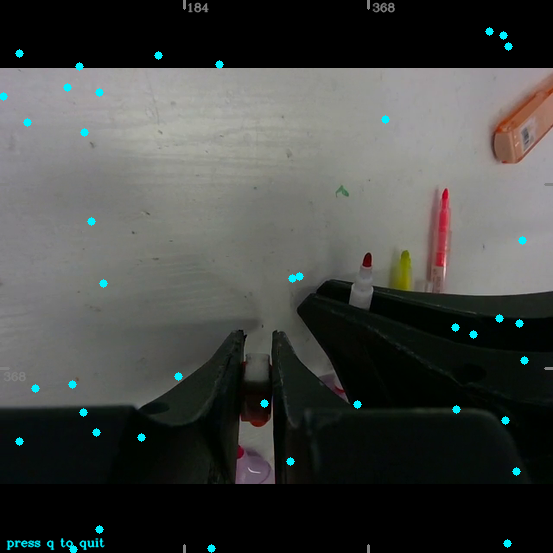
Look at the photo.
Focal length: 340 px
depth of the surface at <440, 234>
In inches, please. Around 7.8 inches.
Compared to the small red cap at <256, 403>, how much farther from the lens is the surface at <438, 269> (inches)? Around 3.6 inches.
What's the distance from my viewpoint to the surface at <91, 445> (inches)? Around 1.2 inches.
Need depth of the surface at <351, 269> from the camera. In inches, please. Around 7.0 inches.
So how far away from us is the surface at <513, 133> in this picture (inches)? Around 7.6 inches.
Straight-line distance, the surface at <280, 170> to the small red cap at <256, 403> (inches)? Around 3.7 inches.
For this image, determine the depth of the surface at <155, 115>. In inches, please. Around 4.6 inches.
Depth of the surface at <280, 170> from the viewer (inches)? Around 5.7 inches.
